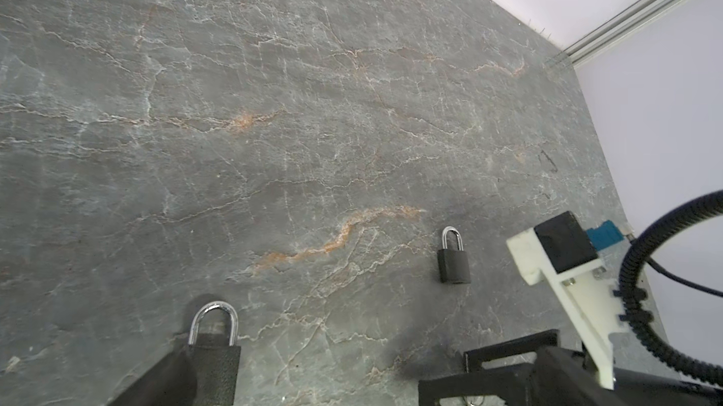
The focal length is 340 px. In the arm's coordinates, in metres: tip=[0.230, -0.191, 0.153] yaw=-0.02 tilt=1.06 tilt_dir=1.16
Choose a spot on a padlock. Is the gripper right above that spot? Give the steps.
Padlock: pixel (218, 368)
Where the gripper would land: (220, 370)
Error right in the image ~ -0.001 m
Error up in the image ~ 0.001 m
Image right, in the arm's axes = (cos(yaw), sin(yaw)) = (cos(-0.02), sin(-0.02)) = (1.000, -0.020)
Image up, in the arm's axes = (-sin(yaw), cos(yaw)) = (0.020, 1.000)
Move = error right * image right + error up * image up = -0.001 * (1.000, -0.020) + 0.001 * (0.020, 1.000) = (-0.001, 0.001) m
Goal = tip + move = (0.230, -0.191) + (-0.001, 0.001) = (0.229, -0.190) m
Length of the move = sqrt((-0.001)**2 + 0.001**2) = 0.001 m
Lined up (within 0.02 m)? 0.001 < 0.02, so yes
